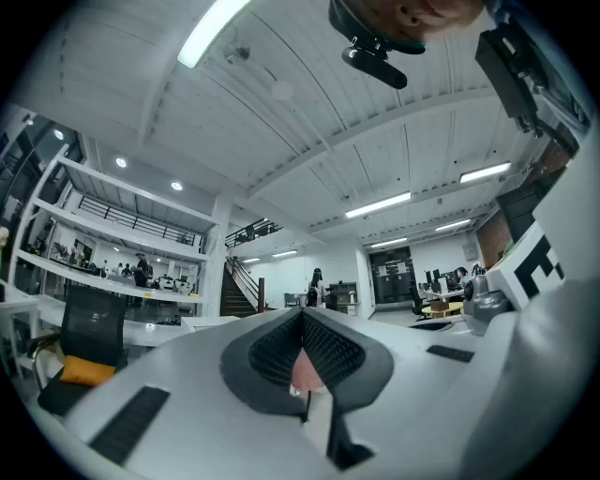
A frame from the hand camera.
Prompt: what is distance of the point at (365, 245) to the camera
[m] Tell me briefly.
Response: Approximately 5.08 m.

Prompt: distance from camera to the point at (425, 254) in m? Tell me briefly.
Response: It's about 4.47 m away.

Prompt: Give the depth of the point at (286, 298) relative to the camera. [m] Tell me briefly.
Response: The camera is 4.43 m from the point at (286, 298).

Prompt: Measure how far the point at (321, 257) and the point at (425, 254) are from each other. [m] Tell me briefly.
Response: It's about 4.19 m.

